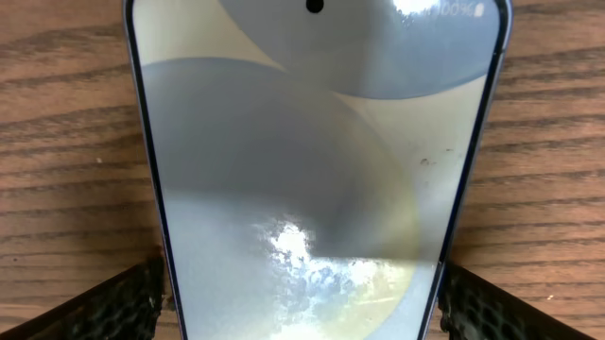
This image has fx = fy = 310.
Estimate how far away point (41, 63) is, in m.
0.07
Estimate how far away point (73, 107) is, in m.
0.07
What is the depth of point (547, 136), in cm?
7.6
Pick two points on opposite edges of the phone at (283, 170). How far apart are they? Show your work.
Physical size ≈ 7.8 cm
Edges: (151, 170), (470, 170)
Size in pixels = 470 - 151 = 319 px
